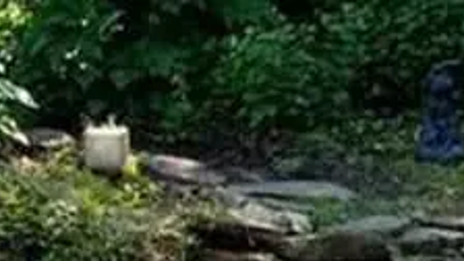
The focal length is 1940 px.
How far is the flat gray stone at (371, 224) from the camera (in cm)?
768.0
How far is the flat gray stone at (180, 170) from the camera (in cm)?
804.7
